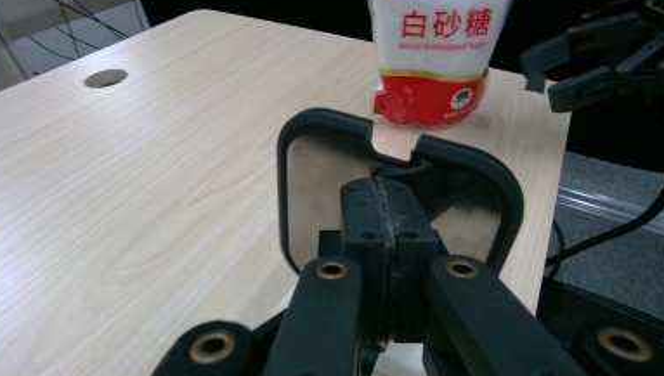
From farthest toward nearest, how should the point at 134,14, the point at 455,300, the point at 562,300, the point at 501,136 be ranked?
the point at 134,14, the point at 562,300, the point at 501,136, the point at 455,300

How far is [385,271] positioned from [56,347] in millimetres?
237

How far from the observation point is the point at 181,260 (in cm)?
26.7

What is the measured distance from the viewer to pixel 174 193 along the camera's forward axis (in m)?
0.316

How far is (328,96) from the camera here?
42.8 cm

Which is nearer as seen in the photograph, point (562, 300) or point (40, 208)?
point (40, 208)

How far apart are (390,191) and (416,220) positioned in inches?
0.74

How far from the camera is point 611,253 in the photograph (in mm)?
988

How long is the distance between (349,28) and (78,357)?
95.4 centimetres

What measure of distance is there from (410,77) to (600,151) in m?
1.005

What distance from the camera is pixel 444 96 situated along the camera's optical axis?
33.7 centimetres

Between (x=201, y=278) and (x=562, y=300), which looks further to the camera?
(x=562, y=300)

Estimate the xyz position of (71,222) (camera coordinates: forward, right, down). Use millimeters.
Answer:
(295, -200, 27)

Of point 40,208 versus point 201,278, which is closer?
point 201,278

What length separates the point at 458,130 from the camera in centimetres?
37.3

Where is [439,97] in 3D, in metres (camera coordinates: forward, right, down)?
(0.337, 0.098, -0.082)

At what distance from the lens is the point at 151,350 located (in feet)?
0.727

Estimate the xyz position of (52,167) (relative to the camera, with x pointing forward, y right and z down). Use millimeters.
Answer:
(344, -251, -19)

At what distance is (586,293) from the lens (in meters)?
0.427

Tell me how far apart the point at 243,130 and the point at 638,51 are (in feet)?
1.091

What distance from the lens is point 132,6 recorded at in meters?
1.662

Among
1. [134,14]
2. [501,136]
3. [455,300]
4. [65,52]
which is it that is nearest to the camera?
[455,300]

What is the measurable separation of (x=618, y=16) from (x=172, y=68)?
1.554ft
